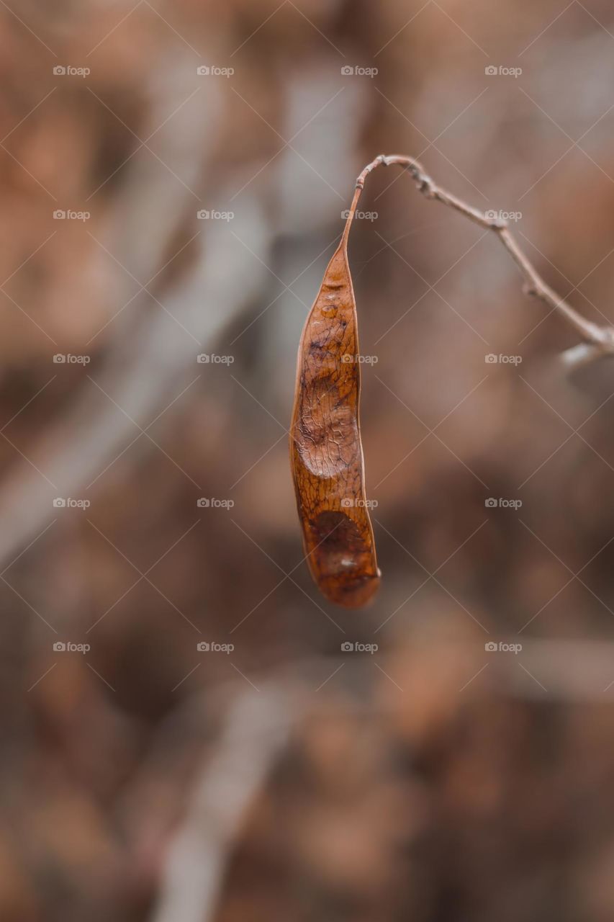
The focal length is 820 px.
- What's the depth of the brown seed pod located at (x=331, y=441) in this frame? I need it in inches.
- Around 6 inches.
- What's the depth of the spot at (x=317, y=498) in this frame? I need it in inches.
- Around 6 inches.
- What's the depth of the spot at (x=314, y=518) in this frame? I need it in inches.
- Around 6 inches.
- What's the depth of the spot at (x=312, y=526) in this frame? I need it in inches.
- Around 6 inches.
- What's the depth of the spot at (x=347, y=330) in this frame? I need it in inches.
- Around 5 inches.
